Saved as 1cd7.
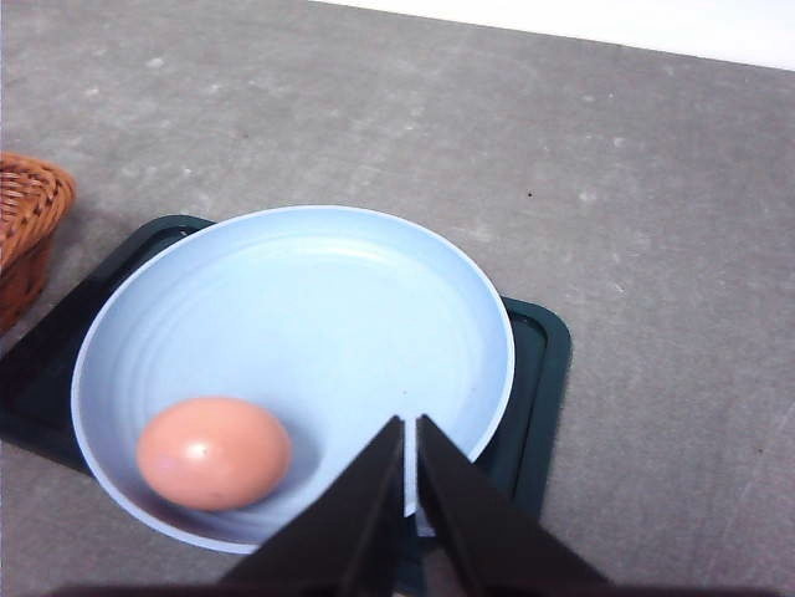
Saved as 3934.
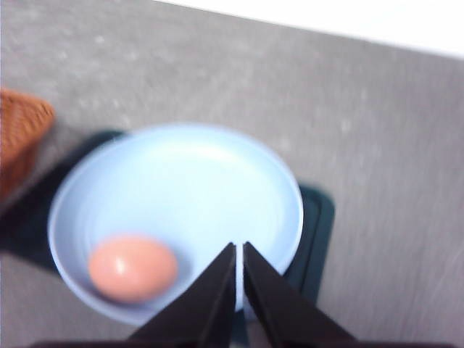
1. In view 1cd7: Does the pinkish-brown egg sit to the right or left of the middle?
Left
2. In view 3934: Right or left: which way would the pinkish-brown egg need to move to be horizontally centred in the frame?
Right
